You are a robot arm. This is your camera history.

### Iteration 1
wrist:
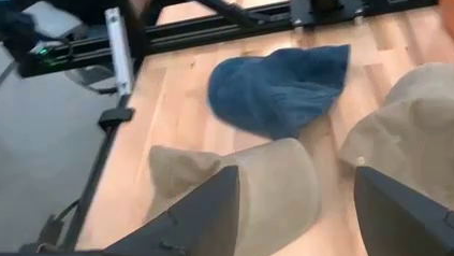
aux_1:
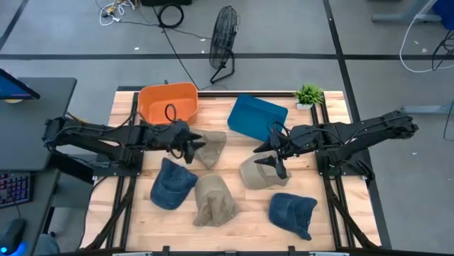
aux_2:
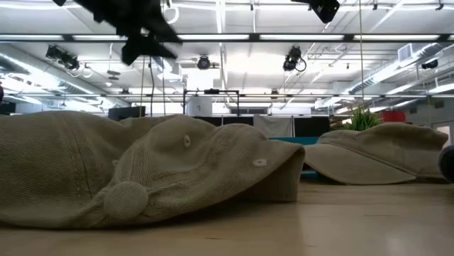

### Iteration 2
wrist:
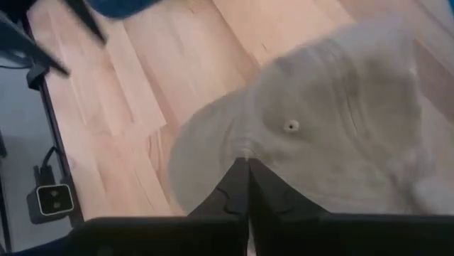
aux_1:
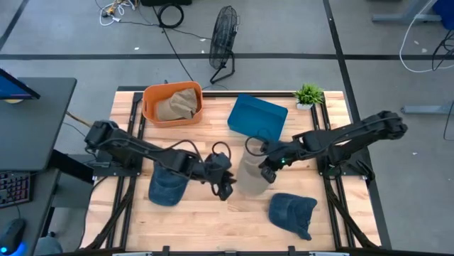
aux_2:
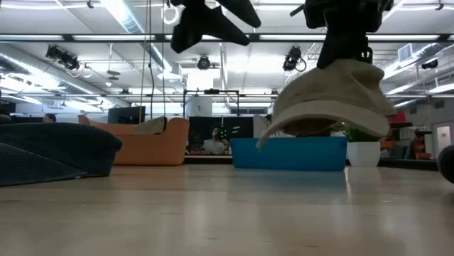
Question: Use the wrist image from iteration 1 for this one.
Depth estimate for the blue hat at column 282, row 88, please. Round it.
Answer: ~47 centimeters

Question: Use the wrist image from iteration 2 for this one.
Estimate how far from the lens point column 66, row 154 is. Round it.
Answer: ~38 centimeters

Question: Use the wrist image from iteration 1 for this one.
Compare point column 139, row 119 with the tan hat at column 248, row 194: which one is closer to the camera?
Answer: the tan hat at column 248, row 194

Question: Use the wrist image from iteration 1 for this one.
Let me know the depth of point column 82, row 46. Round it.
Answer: ~75 centimeters

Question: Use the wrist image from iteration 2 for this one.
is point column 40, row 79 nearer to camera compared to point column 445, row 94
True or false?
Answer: false

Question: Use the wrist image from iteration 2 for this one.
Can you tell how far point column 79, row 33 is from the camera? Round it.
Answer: ~41 centimeters

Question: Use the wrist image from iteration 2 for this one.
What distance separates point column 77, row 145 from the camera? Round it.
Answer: ~37 centimeters

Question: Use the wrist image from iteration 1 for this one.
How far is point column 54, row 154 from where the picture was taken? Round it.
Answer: ~186 centimeters

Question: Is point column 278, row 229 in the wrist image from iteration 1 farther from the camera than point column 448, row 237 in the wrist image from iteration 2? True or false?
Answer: true

